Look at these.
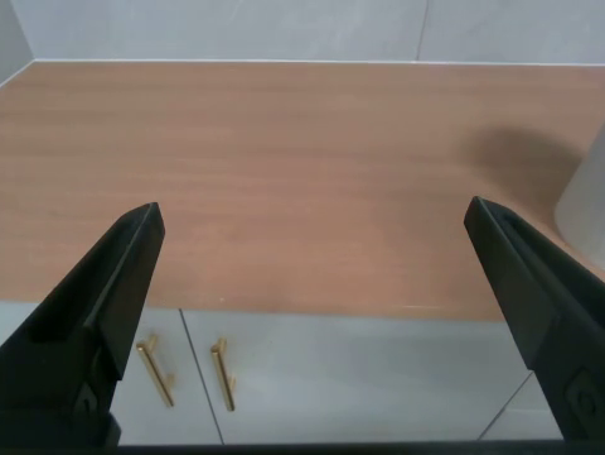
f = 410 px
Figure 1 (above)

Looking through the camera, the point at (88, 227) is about 40.8 cm away.
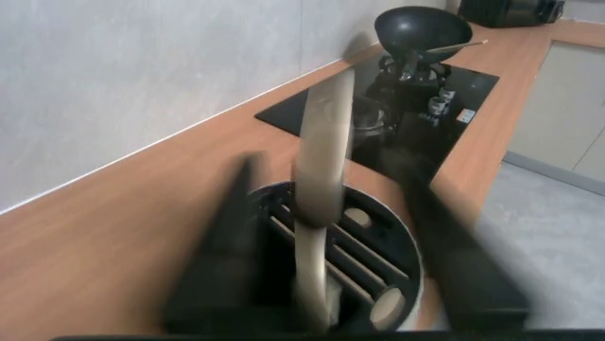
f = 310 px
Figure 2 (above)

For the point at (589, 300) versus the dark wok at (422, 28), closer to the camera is the dark wok at (422, 28).
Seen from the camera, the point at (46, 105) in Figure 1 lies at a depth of 60.8 cm.
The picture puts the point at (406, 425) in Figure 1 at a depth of 52.9 cm.
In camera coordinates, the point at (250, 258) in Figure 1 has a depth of 37.7 cm.
